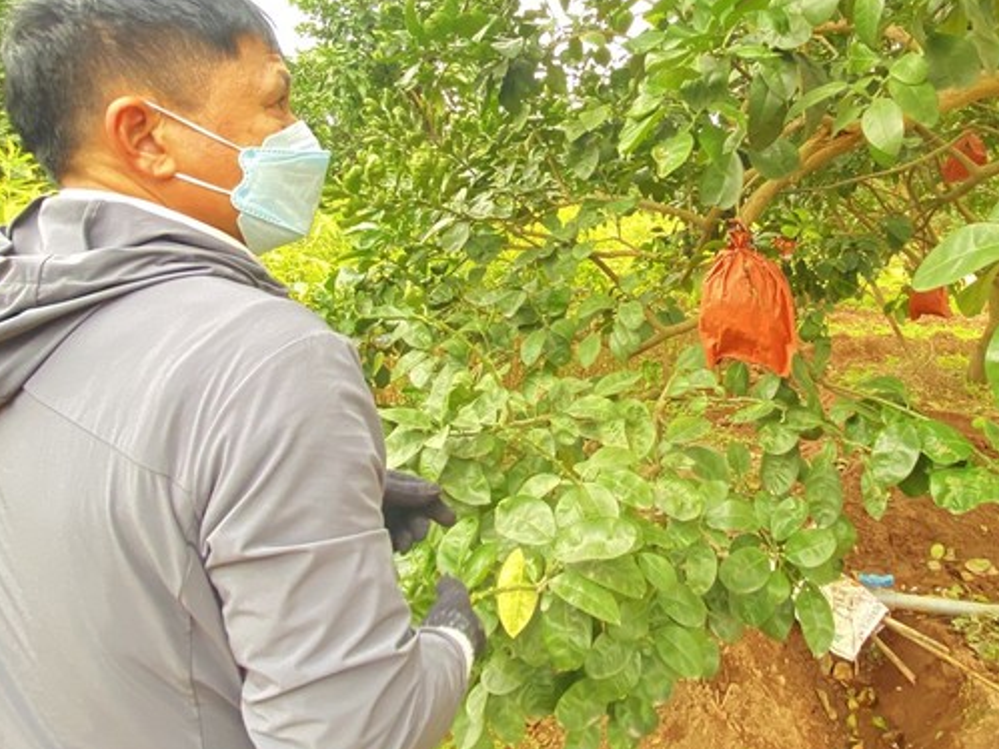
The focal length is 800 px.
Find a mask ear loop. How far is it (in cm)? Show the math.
Location: (195, 127)
Endpoints: (145, 101), (243, 149)
Size in pixels = √((243 - 145)² + (149 - 101)²) = 109 px
True size ≈ 9.8 cm
Depth = focal length × true size / size in pixels = 800 × 9.8 / 109 = 71.9 cm
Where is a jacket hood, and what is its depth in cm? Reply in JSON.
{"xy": [41, 299], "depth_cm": 61.4}
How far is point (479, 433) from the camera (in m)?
0.860
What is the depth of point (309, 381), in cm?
58.7
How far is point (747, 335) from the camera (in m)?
1.015
